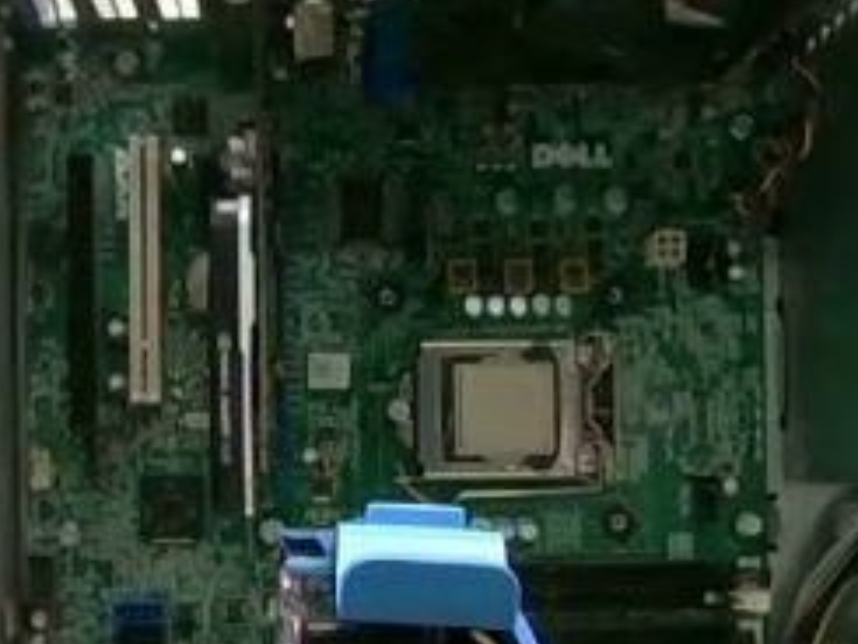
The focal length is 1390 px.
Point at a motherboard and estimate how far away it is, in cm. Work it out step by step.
Pixel: (327, 288)
Edge pixels: (28, 395), (770, 390)
Apparent size = sqrt((770 - 28)^2 + (395 - 390)^2) = 742 px
True size ≈ 24.4 cm
Distance from the camera = focal length * true size / apparent size = 1390 * 24.4 / 742 = 45.7 cm
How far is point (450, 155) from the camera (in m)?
0.455
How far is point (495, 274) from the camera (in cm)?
45.4
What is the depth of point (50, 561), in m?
0.448
